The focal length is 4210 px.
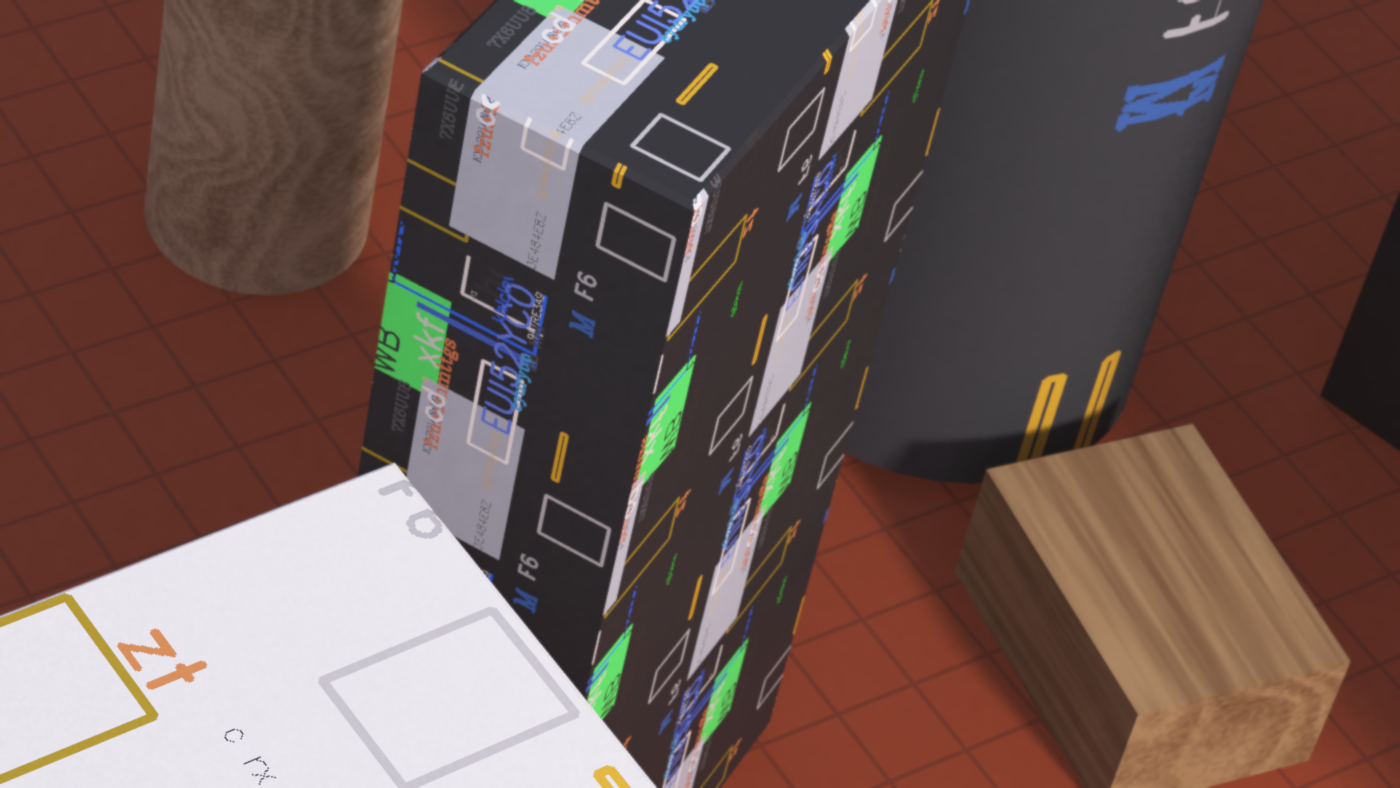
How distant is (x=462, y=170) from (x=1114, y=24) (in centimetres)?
16.4

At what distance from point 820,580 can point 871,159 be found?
0.154m

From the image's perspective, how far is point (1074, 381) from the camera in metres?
0.702

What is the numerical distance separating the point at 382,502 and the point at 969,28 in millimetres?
251

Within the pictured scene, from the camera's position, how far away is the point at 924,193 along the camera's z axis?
0.670 metres

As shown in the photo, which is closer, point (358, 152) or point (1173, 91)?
point (1173, 91)

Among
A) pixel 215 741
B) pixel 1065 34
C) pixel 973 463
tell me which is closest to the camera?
pixel 215 741

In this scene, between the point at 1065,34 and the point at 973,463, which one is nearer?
the point at 1065,34

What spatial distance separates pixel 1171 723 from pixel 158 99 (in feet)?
0.658

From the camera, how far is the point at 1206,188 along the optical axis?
78.5cm

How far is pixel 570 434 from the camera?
1.725 feet

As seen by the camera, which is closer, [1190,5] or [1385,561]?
[1190,5]

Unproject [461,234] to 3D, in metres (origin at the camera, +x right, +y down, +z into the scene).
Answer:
(-0.029, -0.019, 0.514)

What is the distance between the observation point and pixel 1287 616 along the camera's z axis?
0.677 m

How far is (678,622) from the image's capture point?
584 mm

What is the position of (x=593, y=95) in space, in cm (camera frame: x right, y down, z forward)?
(-1.3, -3.6, 50.2)

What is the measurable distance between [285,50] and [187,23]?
1.8 centimetres

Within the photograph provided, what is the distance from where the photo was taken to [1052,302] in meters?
0.684

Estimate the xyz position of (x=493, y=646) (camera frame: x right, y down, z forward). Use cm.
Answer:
(-2.0, 2.4, 40.3)

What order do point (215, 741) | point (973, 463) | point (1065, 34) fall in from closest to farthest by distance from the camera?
point (215, 741) → point (1065, 34) → point (973, 463)

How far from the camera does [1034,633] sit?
2.245 ft

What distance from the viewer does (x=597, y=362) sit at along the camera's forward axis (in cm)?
51.6

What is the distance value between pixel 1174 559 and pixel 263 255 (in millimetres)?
164
